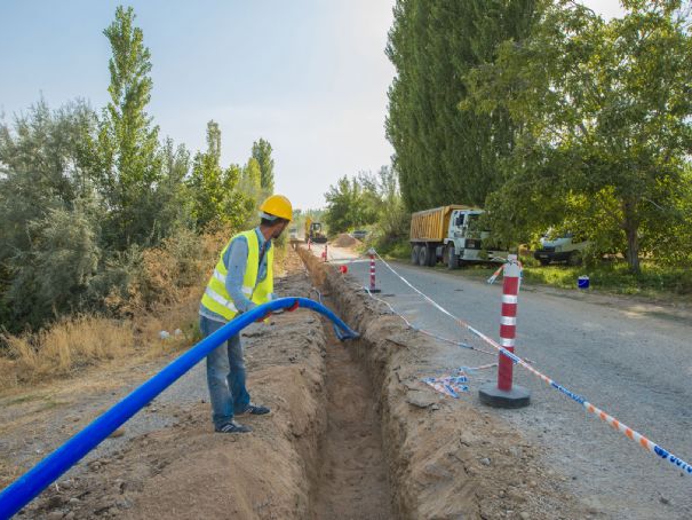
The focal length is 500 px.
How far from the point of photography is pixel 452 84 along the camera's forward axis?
24.6 metres

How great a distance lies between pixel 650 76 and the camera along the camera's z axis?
1343cm

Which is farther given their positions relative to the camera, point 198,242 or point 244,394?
point 198,242

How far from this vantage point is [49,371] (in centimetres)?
830

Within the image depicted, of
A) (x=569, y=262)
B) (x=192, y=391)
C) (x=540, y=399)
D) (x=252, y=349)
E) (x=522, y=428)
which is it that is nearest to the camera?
(x=522, y=428)

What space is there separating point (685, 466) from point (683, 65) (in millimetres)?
14057

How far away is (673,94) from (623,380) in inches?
436

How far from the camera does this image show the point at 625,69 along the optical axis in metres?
13.7

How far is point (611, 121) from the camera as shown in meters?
13.6

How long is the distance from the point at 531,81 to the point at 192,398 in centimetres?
1320

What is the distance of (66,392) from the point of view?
21.8 feet

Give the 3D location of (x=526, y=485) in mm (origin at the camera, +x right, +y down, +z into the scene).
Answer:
(1100, 1371, 3082)

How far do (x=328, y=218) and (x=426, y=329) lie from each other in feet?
180

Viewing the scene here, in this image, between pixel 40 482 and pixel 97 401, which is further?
pixel 97 401

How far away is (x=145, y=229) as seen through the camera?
17782 mm

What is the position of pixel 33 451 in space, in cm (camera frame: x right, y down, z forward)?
(-268, 165, 420)

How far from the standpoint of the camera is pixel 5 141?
1834 centimetres

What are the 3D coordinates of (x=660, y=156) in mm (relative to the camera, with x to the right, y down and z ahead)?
(8492, -2798, 13779)

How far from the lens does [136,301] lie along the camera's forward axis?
13.5m

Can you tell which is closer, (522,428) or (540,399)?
(522,428)

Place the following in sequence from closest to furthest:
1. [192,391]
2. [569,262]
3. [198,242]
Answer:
[192,391] < [198,242] < [569,262]

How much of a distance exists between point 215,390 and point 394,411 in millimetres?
1913

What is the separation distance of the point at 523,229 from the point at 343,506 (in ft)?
43.4
